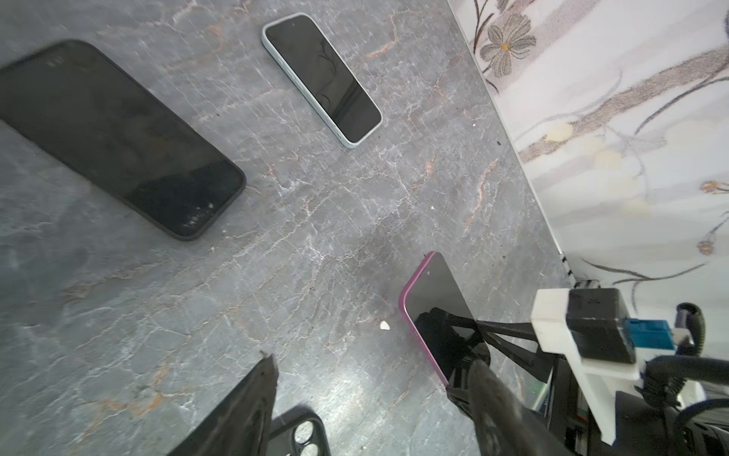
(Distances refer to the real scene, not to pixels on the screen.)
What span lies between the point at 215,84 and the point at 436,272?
0.27 metres

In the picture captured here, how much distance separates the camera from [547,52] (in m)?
0.49

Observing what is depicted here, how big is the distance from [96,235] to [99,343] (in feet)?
0.22

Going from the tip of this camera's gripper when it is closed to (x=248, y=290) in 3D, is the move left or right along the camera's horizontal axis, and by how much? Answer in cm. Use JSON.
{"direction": "left", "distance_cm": 10.6}

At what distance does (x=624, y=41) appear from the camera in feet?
1.37

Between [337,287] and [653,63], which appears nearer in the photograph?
[337,287]

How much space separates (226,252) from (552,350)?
25.2 centimetres

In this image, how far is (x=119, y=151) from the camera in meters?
0.19

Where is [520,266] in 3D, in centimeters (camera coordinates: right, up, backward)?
(25.2, -6.6, -43.4)

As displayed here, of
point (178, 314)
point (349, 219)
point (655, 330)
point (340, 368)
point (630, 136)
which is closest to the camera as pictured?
point (655, 330)

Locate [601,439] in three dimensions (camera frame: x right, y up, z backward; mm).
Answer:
(155, -136, -172)

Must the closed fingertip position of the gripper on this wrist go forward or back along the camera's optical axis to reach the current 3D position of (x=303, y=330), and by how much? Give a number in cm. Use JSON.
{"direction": "forward", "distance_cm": 14.0}

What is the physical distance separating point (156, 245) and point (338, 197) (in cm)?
16.2

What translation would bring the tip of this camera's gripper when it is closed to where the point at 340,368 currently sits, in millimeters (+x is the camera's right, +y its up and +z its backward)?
(-31, -77, -149)

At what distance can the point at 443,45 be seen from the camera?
466 mm

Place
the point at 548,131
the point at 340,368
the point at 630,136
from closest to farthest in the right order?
the point at 340,368 < the point at 630,136 < the point at 548,131

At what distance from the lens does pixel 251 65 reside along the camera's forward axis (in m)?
0.27

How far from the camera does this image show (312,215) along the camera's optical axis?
263 mm

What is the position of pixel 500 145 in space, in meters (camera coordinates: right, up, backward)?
(0.245, 0.142, -0.489)

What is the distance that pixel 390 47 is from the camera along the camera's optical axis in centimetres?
38.7

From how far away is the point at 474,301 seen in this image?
0.36 metres

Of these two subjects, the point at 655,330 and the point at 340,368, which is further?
the point at 340,368

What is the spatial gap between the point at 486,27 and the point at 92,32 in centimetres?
64.3

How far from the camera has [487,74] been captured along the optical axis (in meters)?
0.58

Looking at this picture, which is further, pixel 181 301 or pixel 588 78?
pixel 588 78

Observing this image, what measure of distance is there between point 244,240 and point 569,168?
62.0cm

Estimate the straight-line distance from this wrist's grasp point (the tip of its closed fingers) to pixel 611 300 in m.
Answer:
0.15
